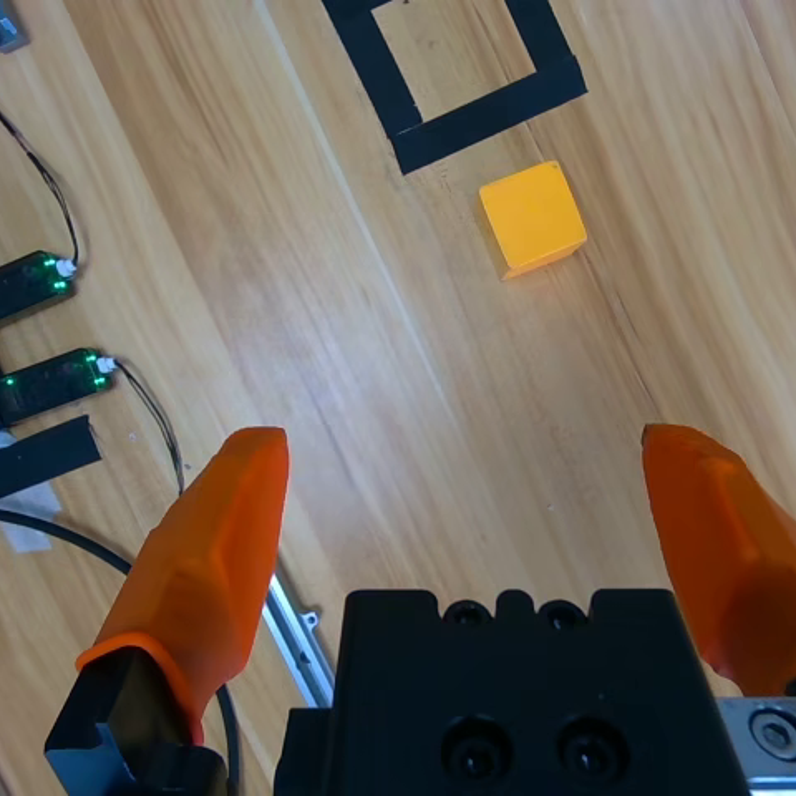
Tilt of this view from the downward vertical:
4 deg
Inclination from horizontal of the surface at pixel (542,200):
1 deg
